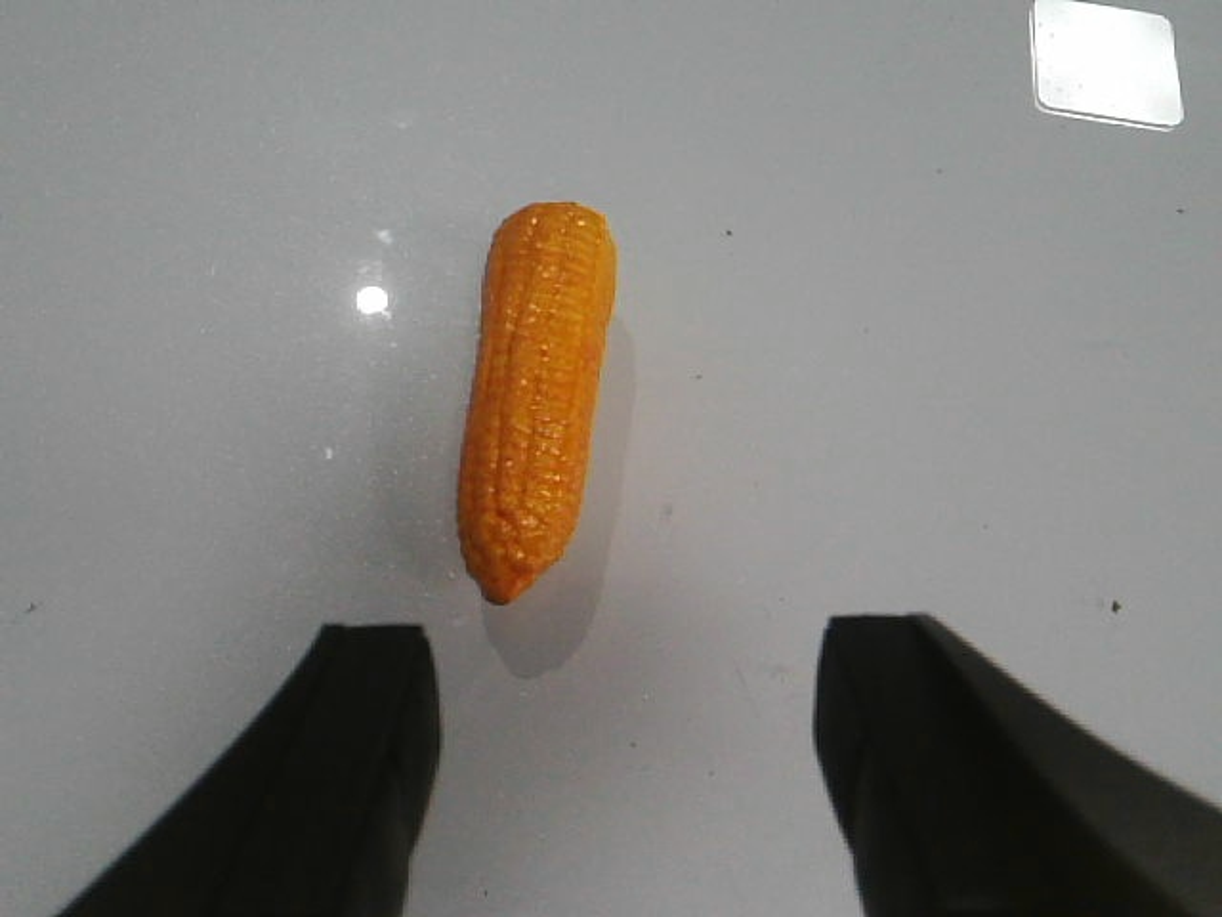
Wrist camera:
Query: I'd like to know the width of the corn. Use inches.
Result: 1.6 inches
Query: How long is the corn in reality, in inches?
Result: 5.2 inches
